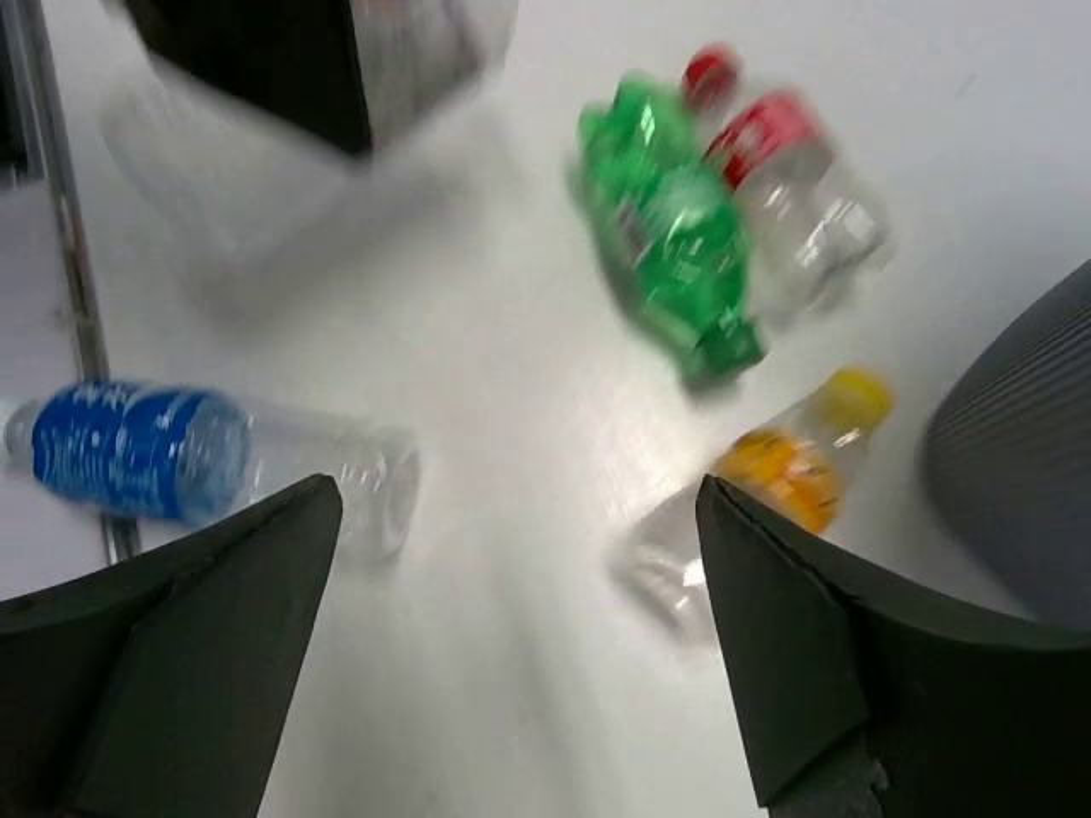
What would you say the width of the yellow cap @ (858,399) is, in millimetres? No need to be exact. 31
Before I go further, how long is the green bottle @ (660,208), in millimetres? No need to be exact. 152
Straight-line distance, the yellow-label bottle @ (796,460) to the green bottle @ (660,208), in millimetres? No need to be exact. 132
